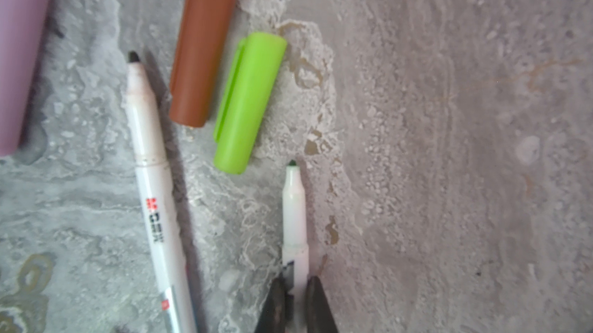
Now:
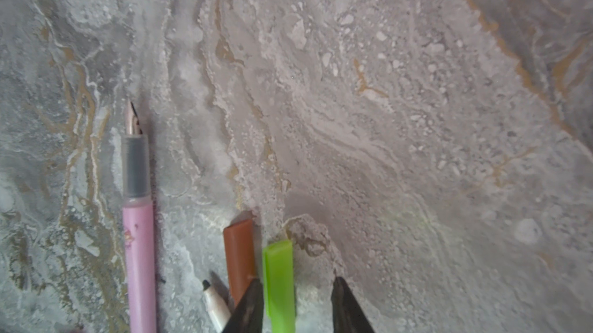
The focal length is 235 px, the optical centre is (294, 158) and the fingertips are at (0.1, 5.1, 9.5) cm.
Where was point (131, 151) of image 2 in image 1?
out of view
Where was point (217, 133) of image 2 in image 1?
out of view
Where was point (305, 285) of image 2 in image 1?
[276, 122]
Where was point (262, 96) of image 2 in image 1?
out of view
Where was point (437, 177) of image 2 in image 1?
[480, 49]
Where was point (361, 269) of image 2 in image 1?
[351, 127]
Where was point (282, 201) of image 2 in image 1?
out of view
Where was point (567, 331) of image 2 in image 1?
[509, 259]
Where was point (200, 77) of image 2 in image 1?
out of view
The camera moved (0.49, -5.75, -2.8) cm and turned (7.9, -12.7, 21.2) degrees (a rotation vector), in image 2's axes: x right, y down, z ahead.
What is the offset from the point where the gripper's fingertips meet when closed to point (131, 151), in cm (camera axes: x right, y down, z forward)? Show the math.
In image 1: out of view, so can't triangulate
Depth ≈ 10.5 cm
Right of the camera = (x − centre x) × depth ÷ focal length = (131 − 294) × 10.5 ÷ 235 = -7.3 cm
Down from the camera = (y − centre y) × depth ÷ focal length = (151 − 158) × 10.5 ÷ 235 = -0.3 cm
From the fingertips = (right, down, depth) − fingertips = (-7.3, -0.3, 10.5) − (0.1, 5.1, 9.5) = (-7.4, -5.4, 1.0) cm
Between the fingers? no
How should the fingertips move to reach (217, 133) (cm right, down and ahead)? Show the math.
In image 1: out of view, so can't triangulate
Depth ≈ 10.9 cm
Right of the camera = (x − centre x) × depth ÷ focal length = (217 − 294) × 10.9 ÷ 235 = -3.6 cm
Down from the camera = (y − centre y) × depth ÷ focal length = (133 − 158) × 10.9 ÷ 235 = -1.2 cm
From the fingertips = (right, down, depth) − fingertips = (-3.6, -1.2, 10.9) − (0.1, 5.1, 9.5) = (-3.7, -6.3, 1.4) cm
Between the fingers? no
